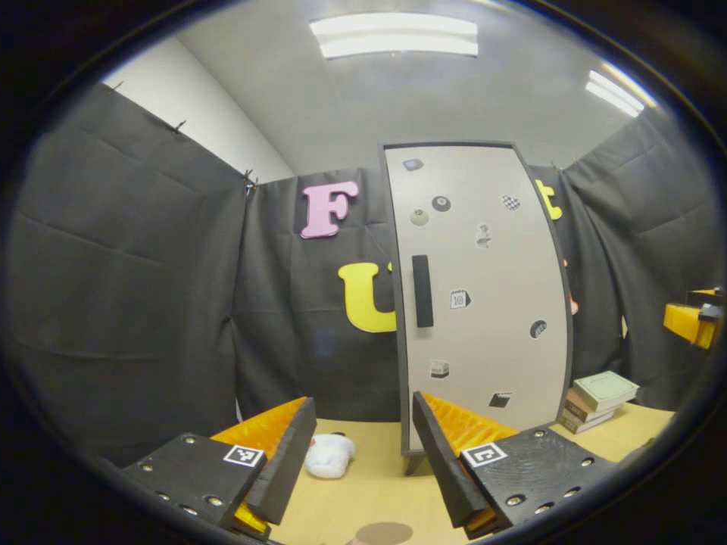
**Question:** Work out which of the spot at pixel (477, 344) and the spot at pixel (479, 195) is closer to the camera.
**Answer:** The nearer one is the spot at pixel (477, 344).

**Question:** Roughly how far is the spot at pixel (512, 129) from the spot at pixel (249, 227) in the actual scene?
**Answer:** Roughly 2763 mm.

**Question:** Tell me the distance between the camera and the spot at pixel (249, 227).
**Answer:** It's roughly 1216 mm from the lens.

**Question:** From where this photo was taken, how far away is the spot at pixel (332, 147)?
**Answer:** Depth: 2497 mm.

